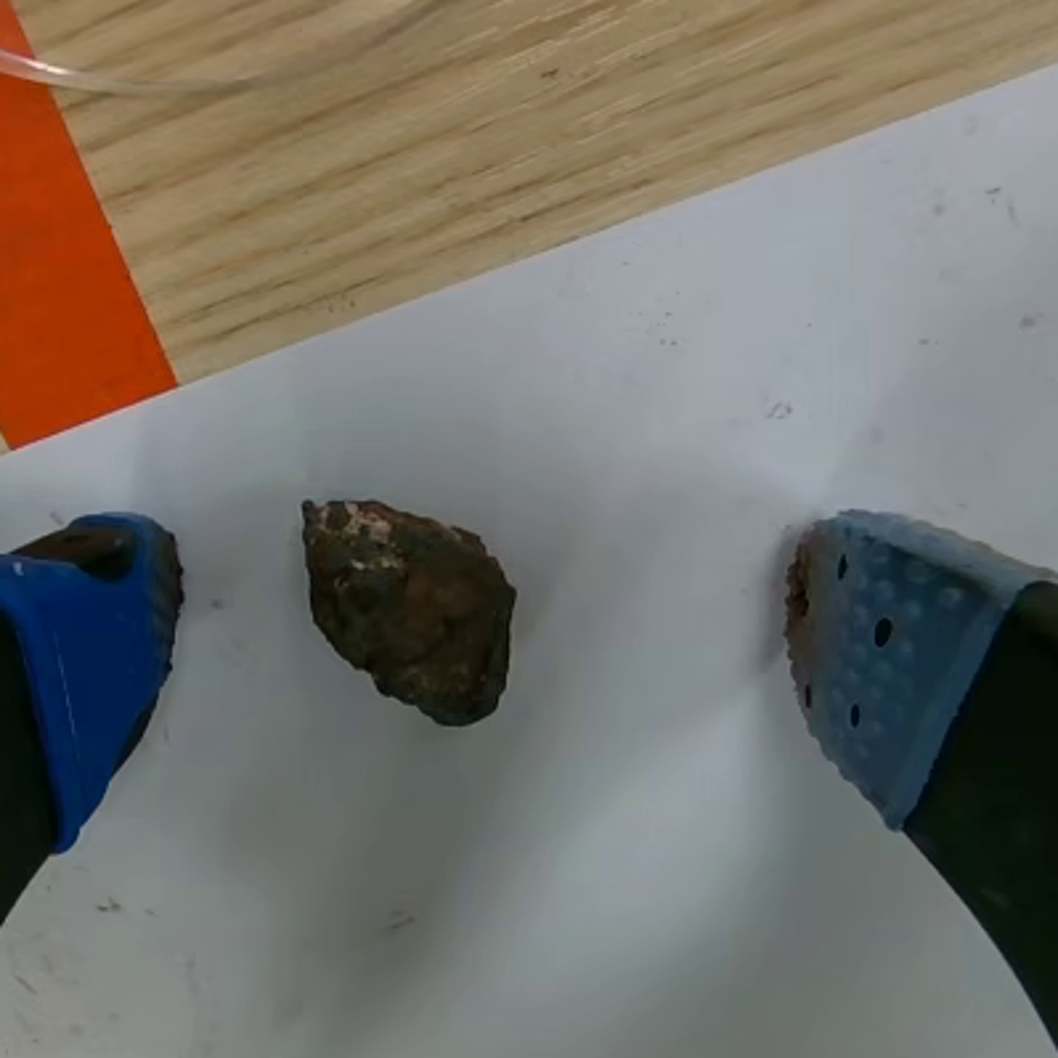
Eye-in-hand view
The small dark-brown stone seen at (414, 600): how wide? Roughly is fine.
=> Around 2 centimeters.
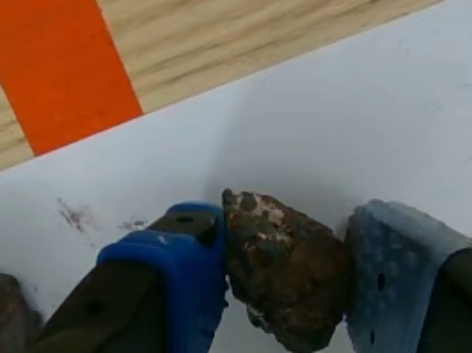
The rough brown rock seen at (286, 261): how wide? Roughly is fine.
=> Around 2 centimeters.
